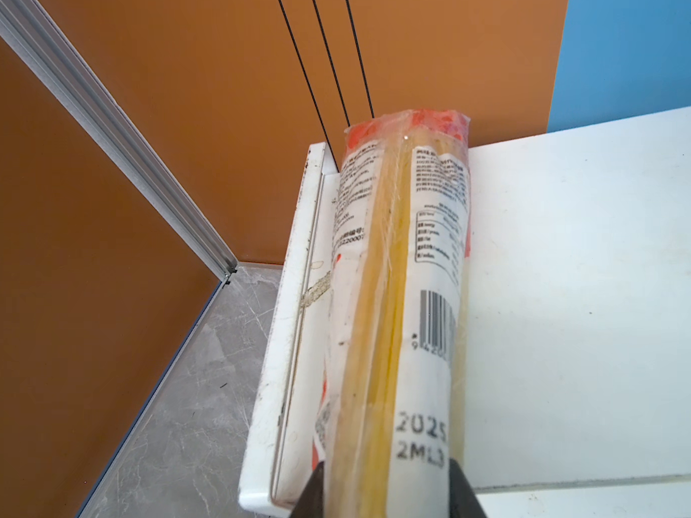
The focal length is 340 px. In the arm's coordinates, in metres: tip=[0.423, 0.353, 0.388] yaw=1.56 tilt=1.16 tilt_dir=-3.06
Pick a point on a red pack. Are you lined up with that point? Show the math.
Red pack: at (402, 253)
Where the gripper would land if lowered straight down: (389, 476)
Offset right in the picture ≈ 0.009 m
Offset up in the picture ≈ 0.057 m
Picture right, in the arm's axes = (cos(yaw), sin(yaw)) = (cos(1.56), sin(1.56)) = (0.011, 1.000)
Picture up, in the arm's axes = (-sin(yaw), cos(yaw)) = (-1.000, 0.011)
Move = offset right × picture right + offset up × picture up = 0.009 × (0.011, 1.000) + 0.057 × (-1.000, 0.011) = (-0.057, 0.010) m
New position = tip + move = (0.423, 0.353) + (-0.057, 0.010) = (0.366, 0.363) m
Distance to move = √((-0.057)² + 0.010²) = 0.058 m
Lined up (within 0.02 m)? 0.058 ≥ 0.02, so no
